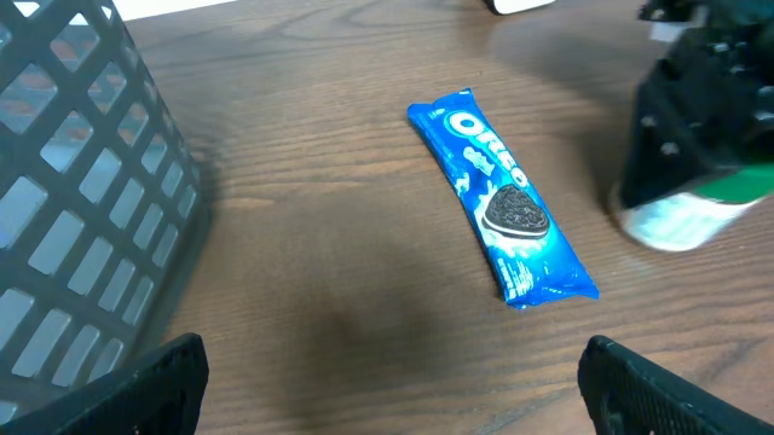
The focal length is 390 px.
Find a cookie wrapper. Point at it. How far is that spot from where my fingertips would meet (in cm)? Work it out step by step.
Where the fingertips would meet: at (385, 357), depth ≈ 9.5 cm
Cookie wrapper: at (541, 276), depth ≈ 24.1 cm
Forward = object depth - fingertip depth = 24.1 - 9.5 = 14.6 cm
Right of the fingertips ≈ 9.4 cm
Down from the fingertips ≈ 0.2 cm
Total distance = √(forward² + right² + down²) = √(14.6² + 9.4² + 0.2²) = 17.4 cm
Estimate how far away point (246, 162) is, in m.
0.343
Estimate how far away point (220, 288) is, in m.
0.278
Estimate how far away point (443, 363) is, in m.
0.240
